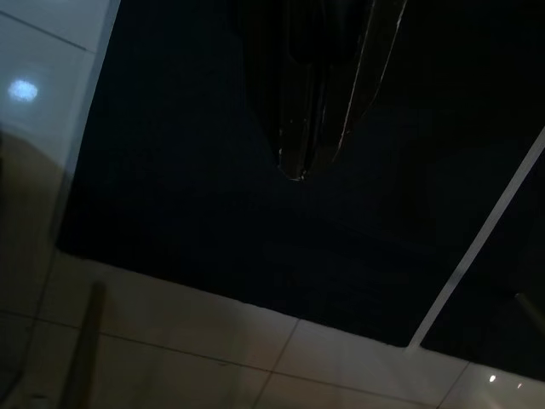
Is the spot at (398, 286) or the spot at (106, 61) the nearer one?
The spot at (106, 61).

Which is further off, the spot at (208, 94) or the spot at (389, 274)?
The spot at (389, 274).

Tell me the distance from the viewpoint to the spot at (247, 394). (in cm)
93.6 centimetres.

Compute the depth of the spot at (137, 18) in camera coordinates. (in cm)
60.8 centimetres.

